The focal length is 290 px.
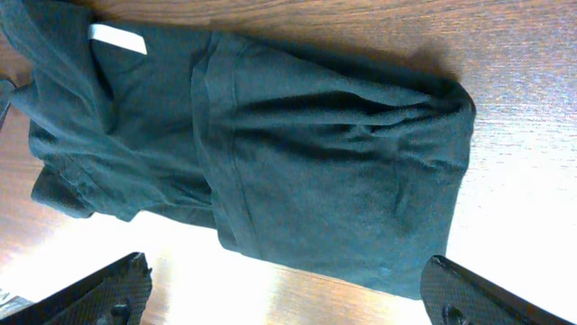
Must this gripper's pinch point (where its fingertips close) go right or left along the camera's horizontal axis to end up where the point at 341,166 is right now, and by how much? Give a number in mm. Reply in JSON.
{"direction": "right", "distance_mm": 40}

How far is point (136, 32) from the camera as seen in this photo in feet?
0.84

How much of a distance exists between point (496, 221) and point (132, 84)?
333 millimetres

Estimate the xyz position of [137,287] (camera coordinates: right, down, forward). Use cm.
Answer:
(-4.5, 3.8, 8.8)

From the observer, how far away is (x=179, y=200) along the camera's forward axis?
31.7 cm

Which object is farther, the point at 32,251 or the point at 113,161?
the point at 32,251

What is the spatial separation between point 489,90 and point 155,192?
31.8 cm

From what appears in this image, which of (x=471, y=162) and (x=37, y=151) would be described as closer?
(x=471, y=162)

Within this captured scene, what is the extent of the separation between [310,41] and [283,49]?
2.2 cm

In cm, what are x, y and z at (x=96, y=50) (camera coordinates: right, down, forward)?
(-18.1, -10.6, 27.7)

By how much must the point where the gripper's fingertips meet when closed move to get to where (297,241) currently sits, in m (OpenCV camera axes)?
(0.010, 0.037, 0.167)

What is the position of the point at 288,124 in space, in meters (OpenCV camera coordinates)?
(0.002, -0.029, 0.225)

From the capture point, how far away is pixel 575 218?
19.2 cm

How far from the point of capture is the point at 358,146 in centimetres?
20.7

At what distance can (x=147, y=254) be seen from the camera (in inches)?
16.44

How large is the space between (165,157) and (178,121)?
40mm

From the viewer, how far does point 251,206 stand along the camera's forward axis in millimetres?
263

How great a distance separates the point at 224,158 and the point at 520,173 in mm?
216

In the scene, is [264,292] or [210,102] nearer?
[210,102]

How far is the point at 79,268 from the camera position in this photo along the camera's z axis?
53.1cm

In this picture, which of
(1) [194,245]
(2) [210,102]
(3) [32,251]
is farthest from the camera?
(3) [32,251]

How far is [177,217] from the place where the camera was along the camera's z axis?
339mm

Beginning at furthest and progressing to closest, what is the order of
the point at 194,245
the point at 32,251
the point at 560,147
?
the point at 32,251
the point at 194,245
the point at 560,147

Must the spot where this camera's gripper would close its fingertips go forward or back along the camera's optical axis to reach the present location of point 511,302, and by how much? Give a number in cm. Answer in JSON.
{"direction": "back", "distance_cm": 3.2}

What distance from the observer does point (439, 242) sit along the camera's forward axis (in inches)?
8.26

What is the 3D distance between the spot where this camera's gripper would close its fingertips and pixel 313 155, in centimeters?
13.4

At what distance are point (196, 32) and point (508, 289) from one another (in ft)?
1.06
